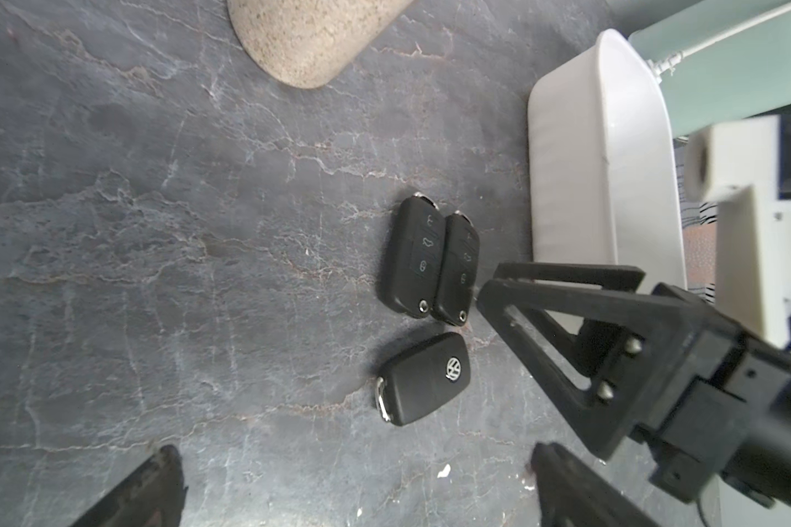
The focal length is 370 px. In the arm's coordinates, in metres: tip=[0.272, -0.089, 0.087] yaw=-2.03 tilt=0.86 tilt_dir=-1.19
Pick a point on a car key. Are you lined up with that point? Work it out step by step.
Car key: pixel (425, 376)
Where the gripper would land if lowered vertically: (242, 397)
Gap right in the image: about 0.094 m
Gap up in the image: about 0.001 m
Image right, in the arm's axes = (cos(yaw), sin(yaw)) = (cos(-2.03), sin(-2.03)) = (-0.443, -0.896)
Image up, in the arm's axes = (-sin(yaw), cos(yaw)) = (0.896, -0.443)
Move = gap right * image right + gap up * image up = 0.094 * (-0.443, -0.896) + 0.001 * (0.896, -0.443) = (-0.041, -0.085) m
New position = tip + move = (0.272, -0.089) + (-0.041, -0.085) = (0.231, -0.174) m
Length of the move = sqrt((-0.041)^2 + (-0.085)^2) = 0.094 m
Lined up (within 0.02 m)? 0.094 >= 0.02, so no
